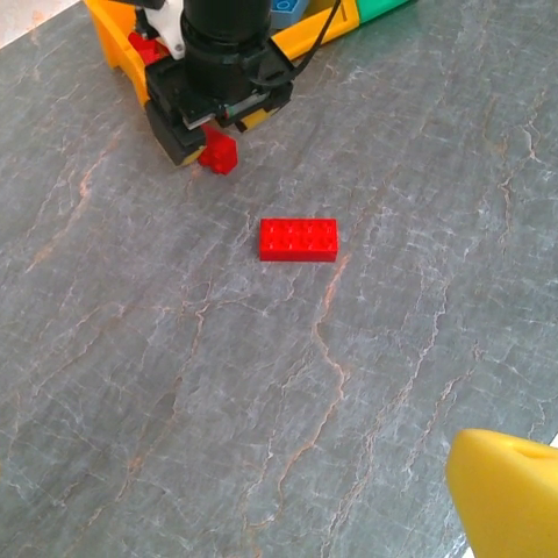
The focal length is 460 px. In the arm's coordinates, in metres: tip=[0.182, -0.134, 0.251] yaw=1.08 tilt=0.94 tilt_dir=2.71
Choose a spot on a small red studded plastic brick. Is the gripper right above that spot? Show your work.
Small red studded plastic brick: at (287, 238)
Spot straight below the gripper: (252, 499)
Error right in the picture ≈ 0.037 m
Error up in the picture ≈ 0.194 m
Picture right, in the arm's axes = (cos(yaw), sin(yaw)) = (cos(1.08), sin(1.08)) = (0.471, 0.882)
Picture up, in the arm's axes = (-sin(yaw), cos(yaw)) = (-0.882, 0.471)
Move = error right × picture right + error up × picture up = 0.037 × (0.471, 0.882) + 0.194 × (-0.882, 0.471) = (-0.154, 0.124) m
Target = tip + move = (0.182, -0.134) + (-0.154, 0.124) = (0.028, -0.010) m
Distance to move = √((-0.154)² + 0.124²) = 0.198 m
Lined up (within 0.02 m)? 0.198 ≥ 0.02, so no
